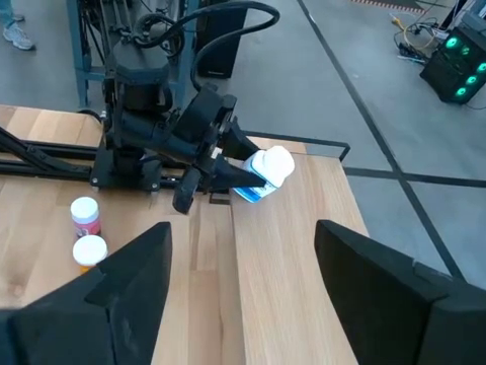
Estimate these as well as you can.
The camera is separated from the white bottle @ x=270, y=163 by 40.9 centimetres.
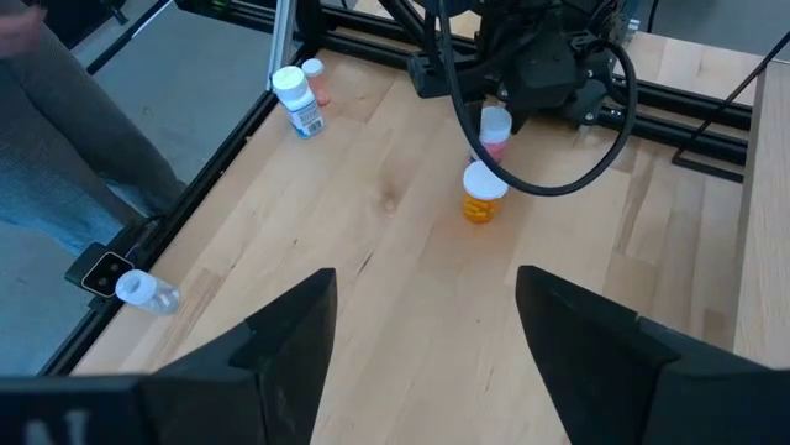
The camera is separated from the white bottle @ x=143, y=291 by 38.7 centimetres.
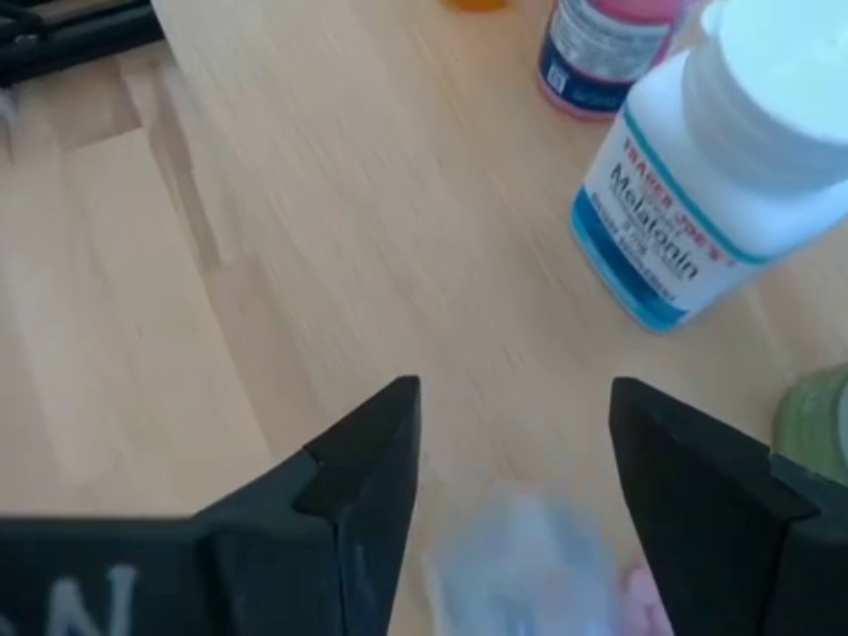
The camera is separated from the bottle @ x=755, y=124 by 9.7 centimetres.
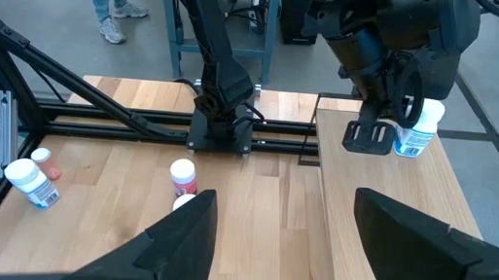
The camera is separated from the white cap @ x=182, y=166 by 50.5 centimetres.
